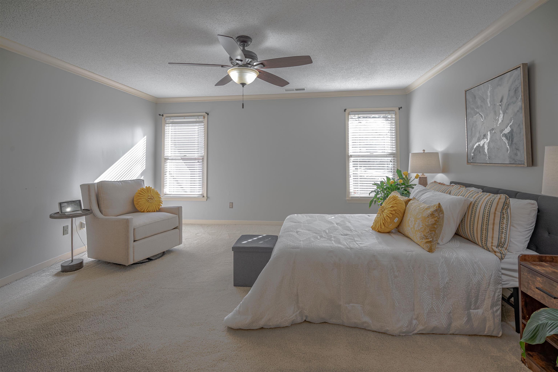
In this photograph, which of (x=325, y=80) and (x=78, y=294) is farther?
(x=325, y=80)

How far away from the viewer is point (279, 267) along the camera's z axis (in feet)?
6.62

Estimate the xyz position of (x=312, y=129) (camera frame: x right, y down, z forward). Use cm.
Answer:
(66, -112, 519)

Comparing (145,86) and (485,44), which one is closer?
(485,44)

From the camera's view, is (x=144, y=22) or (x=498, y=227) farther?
(x=144, y=22)

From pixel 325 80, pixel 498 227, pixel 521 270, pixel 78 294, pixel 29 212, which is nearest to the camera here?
pixel 521 270

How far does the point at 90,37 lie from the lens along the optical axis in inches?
112

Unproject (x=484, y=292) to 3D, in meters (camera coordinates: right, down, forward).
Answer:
(1.45, 0.75, 1.86)

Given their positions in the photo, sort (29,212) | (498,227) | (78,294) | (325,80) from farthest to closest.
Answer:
(325,80)
(29,212)
(78,294)
(498,227)

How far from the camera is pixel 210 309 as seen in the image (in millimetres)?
2285

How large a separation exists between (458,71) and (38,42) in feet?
16.1

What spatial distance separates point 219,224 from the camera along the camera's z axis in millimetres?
5438

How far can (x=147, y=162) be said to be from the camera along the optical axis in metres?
5.34

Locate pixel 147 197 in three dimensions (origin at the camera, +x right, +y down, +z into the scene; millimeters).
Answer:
(-1926, 172, 3875)

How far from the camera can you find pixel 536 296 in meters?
1.49

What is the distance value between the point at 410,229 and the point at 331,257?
0.75 metres

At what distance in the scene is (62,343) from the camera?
1845 millimetres

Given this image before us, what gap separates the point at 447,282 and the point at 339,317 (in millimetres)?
814

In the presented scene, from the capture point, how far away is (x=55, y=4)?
2248 mm

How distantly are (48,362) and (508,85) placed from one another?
4.19m

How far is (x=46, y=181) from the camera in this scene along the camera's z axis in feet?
10.8

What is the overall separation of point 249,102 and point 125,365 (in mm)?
4644

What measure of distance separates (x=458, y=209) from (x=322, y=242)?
1154mm
